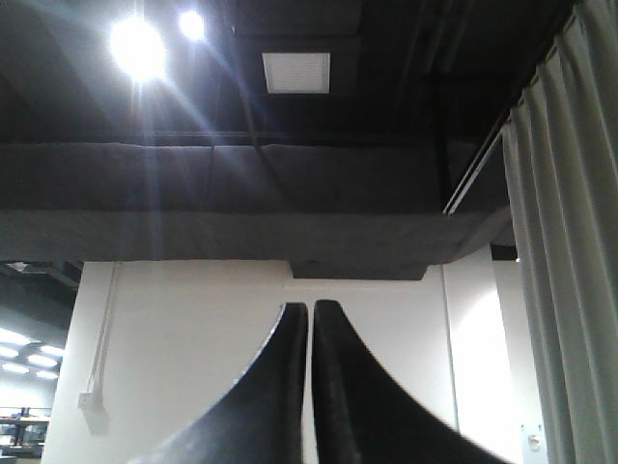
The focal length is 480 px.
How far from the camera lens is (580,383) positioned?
55.70 inches

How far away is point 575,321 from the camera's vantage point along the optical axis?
4.850 ft

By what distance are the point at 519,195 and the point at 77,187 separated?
6.064 feet

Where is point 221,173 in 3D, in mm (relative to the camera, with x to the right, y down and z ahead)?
(-389, -198, 2164)

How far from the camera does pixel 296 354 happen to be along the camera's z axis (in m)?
0.09

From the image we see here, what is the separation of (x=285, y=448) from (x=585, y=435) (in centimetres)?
161.4

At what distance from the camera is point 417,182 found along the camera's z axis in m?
2.13

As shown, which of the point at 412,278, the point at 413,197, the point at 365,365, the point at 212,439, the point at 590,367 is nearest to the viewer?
the point at 212,439

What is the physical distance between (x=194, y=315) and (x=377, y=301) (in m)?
1.06

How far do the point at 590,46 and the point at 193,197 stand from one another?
1582 mm

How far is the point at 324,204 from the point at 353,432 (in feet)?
6.74

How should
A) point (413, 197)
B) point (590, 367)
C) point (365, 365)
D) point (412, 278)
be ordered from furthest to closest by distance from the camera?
point (412, 278) > point (413, 197) > point (590, 367) > point (365, 365)

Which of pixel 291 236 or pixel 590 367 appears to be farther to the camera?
pixel 291 236

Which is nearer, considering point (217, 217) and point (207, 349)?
point (217, 217)

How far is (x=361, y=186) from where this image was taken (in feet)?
6.98

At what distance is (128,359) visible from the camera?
2.99 meters

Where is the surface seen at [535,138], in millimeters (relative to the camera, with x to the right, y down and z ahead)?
(766, -264, 1619)

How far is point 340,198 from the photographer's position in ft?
6.95

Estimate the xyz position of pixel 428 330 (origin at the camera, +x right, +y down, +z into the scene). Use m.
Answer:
(0.684, 0.642, 2.724)

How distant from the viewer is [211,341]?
2.85 meters

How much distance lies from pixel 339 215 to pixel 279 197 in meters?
0.28

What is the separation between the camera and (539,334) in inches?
64.01
